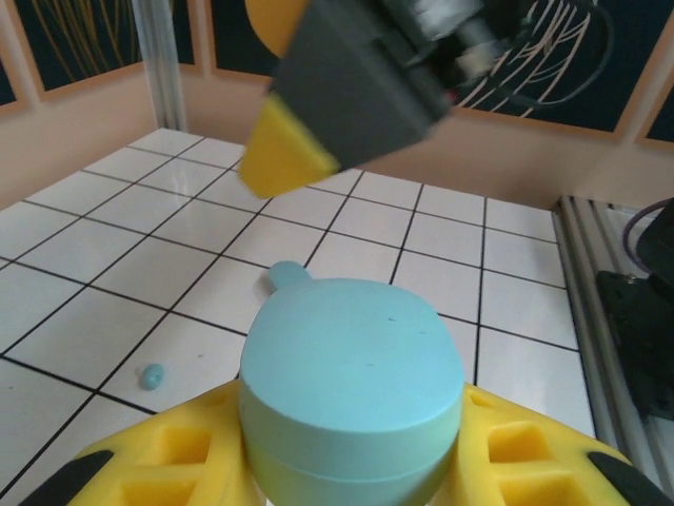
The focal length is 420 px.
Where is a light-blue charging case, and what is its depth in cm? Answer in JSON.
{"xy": [352, 373], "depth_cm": 6.5}
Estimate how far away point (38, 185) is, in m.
0.58
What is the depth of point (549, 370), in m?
0.39
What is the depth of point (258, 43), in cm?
69.5
